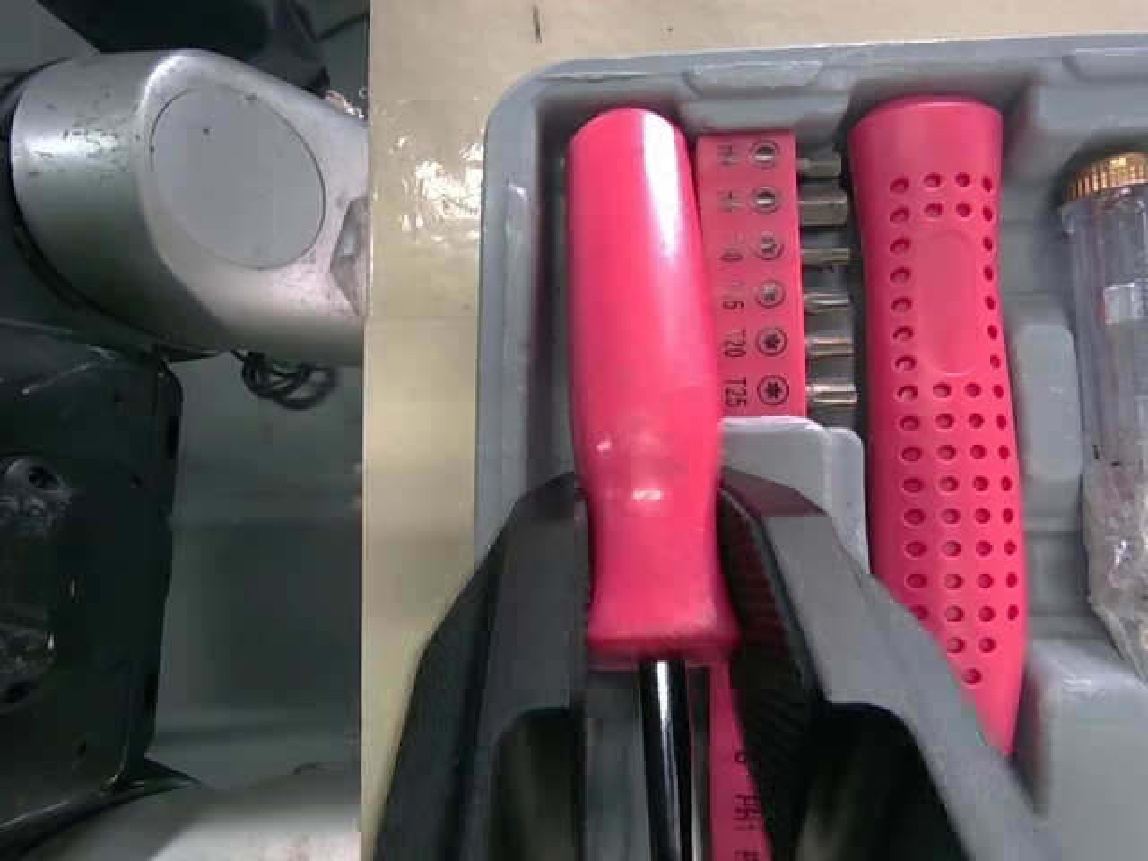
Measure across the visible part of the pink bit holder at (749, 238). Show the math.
Physical size ≈ 4.8 cm
Edges: (744, 133), (759, 416)
Size in pixels = sqrt((759 - 744)^2 + (416 - 133)^2) = 283 px
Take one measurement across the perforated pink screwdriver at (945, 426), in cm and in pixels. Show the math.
Physical size ≈ 2.2 cm
Edges: (869, 431), (1014, 423)
Size in pixels = sqrt((1014 - 869)^2 + (431 - 423)^2) = 145 px
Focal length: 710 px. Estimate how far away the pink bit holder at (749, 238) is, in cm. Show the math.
Distance = focal length * physical size / size in pixels = 710 * 4.8 / 283 = 12.0 cm
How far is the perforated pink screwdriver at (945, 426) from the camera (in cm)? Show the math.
Distance = focal length * physical size / size in pixels = 710 * 2.2 / 145 = 10.8 cm
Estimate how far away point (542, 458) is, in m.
0.12
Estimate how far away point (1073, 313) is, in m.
0.12
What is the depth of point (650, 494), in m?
0.09
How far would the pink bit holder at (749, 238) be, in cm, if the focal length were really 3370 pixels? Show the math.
Distance = focal length * physical size / size in pixels = 3370 * 4.8 / 283 = 57.2 cm
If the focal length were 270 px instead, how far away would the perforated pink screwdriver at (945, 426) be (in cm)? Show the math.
Distance = focal length * physical size / size in pixels = 270 * 2.2 / 145 = 4.1 cm
